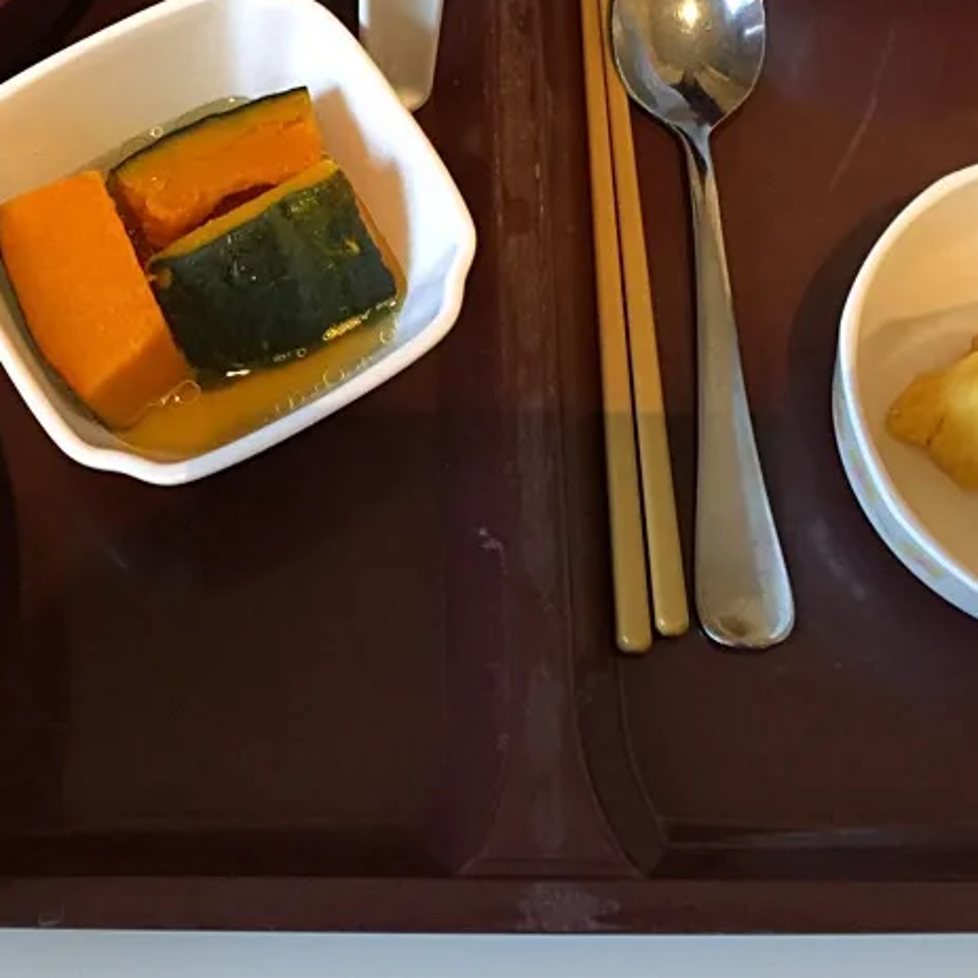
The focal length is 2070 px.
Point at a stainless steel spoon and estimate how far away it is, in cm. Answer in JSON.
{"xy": [693, 93], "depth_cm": 52.8}
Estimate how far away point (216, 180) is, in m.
0.478
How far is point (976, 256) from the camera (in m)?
0.505
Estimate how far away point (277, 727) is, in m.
0.471
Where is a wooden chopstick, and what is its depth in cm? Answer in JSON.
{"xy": [607, 294], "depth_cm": 50.4}
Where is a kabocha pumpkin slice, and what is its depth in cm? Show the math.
Location: (89, 298)
Endpoints: (39, 189), (144, 415)
Span in the image = sqrt((144 - 39)^2 + (415 - 189)^2) = 249 px
True span: about 5.6 cm
Distance = focal length * true span / span in the image = 2070 * 5.6 / 249 = 46.6 cm
